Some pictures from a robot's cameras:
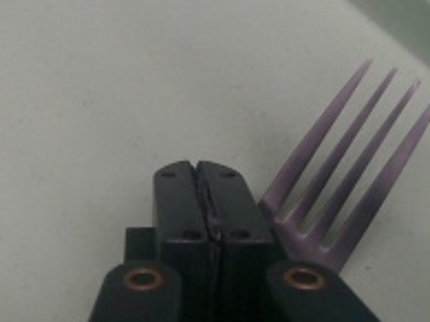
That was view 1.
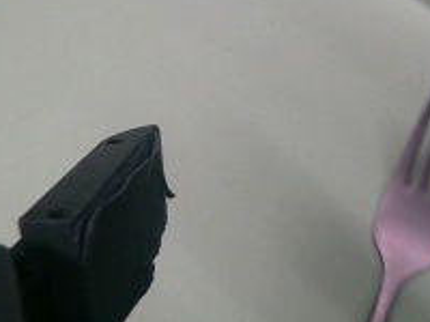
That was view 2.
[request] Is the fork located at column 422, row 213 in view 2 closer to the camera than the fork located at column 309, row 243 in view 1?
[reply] No.
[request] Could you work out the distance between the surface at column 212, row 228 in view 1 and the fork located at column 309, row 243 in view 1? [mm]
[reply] 40 mm.
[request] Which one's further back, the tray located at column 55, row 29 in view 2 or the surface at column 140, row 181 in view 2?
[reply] The tray located at column 55, row 29 in view 2.
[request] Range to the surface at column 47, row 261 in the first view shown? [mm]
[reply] 110 mm.
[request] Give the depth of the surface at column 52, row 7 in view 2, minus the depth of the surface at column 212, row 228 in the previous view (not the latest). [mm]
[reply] 134 mm.
